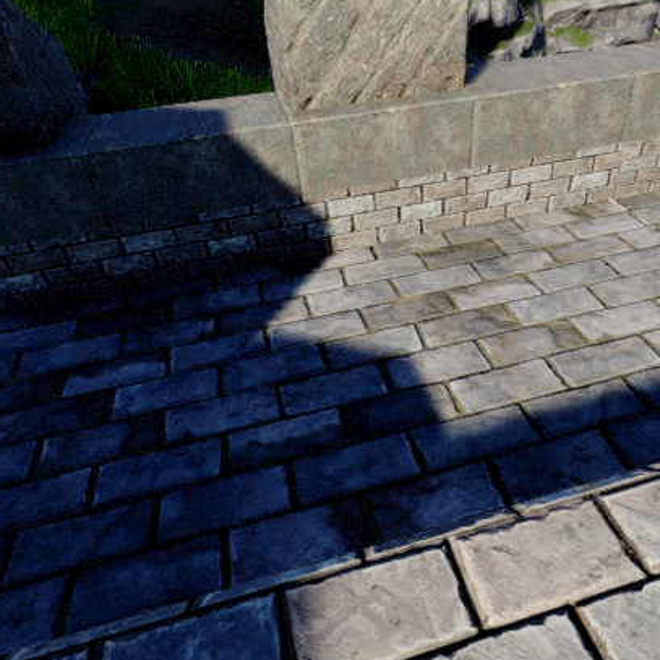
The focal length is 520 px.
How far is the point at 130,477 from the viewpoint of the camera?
2.69 meters

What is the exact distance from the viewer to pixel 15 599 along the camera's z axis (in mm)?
2303

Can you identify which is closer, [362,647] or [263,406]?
[362,647]

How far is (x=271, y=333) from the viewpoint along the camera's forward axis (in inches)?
136

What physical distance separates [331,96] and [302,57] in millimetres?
330

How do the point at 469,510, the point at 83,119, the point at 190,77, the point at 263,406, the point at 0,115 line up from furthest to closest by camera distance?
1. the point at 190,77
2. the point at 83,119
3. the point at 0,115
4. the point at 263,406
5. the point at 469,510

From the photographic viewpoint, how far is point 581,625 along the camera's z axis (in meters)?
1.00

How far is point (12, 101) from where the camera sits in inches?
134

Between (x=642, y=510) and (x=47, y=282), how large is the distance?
3.96 meters

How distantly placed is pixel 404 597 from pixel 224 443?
188 cm

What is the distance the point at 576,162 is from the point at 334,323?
99.0 inches

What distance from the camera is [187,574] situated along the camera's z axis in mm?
2260

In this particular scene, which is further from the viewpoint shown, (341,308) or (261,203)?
(261,203)

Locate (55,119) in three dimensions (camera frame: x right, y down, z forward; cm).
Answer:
(-192, -151, 380)

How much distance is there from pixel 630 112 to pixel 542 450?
3.05 metres

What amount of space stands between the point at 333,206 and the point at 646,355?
7.79ft

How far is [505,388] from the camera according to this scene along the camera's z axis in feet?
9.31

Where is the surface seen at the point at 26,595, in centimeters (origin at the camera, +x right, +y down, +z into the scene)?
(-124, 109, 231)

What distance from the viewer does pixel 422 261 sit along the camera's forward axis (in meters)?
3.94

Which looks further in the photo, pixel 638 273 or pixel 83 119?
pixel 83 119

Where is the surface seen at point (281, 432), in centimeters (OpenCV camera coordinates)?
(-25, 53, 281)

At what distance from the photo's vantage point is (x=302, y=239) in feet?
13.4

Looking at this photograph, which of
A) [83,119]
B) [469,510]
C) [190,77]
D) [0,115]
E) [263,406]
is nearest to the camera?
[469,510]
